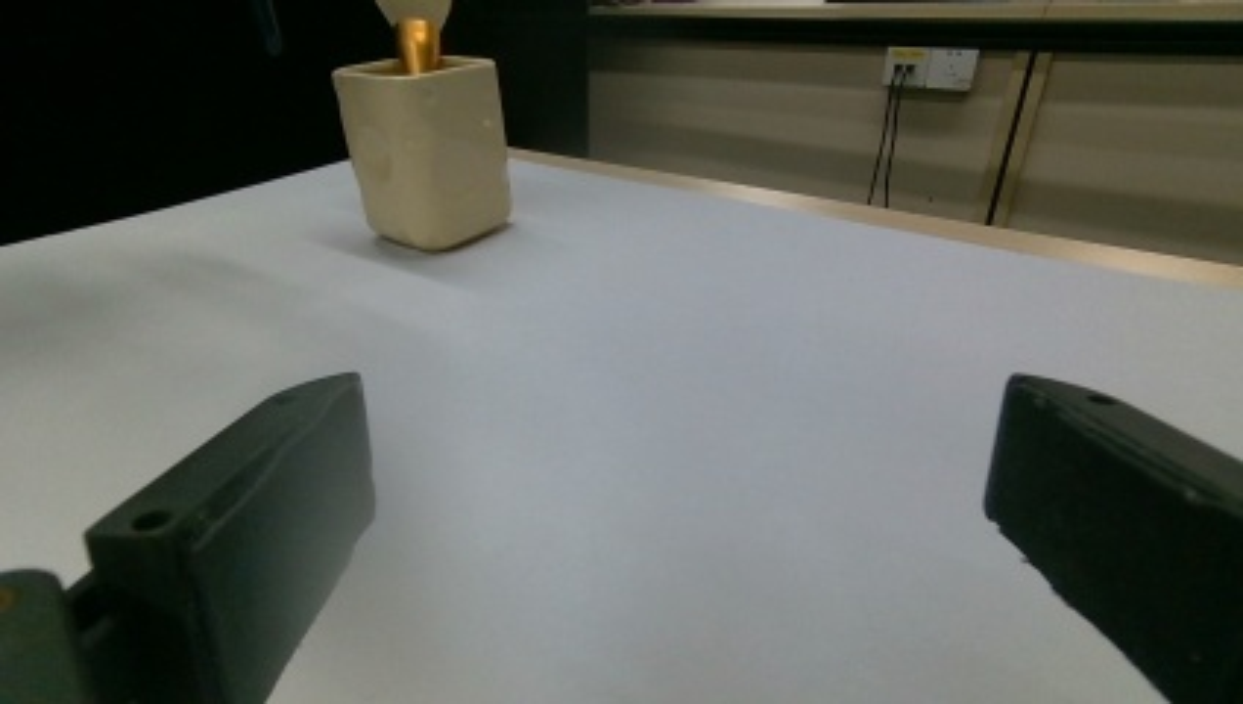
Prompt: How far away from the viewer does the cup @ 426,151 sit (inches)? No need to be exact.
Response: 15 inches

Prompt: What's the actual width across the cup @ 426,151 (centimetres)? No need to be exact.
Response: 10 centimetres

